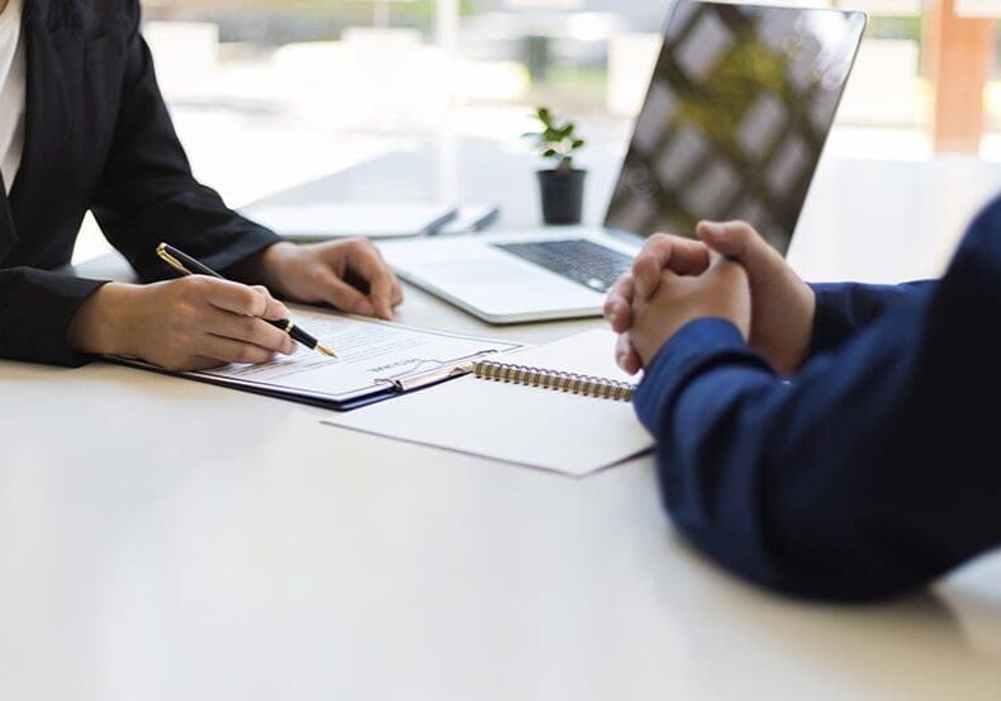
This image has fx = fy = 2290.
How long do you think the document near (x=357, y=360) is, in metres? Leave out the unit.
0.30
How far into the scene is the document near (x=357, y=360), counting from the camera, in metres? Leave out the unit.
1.71
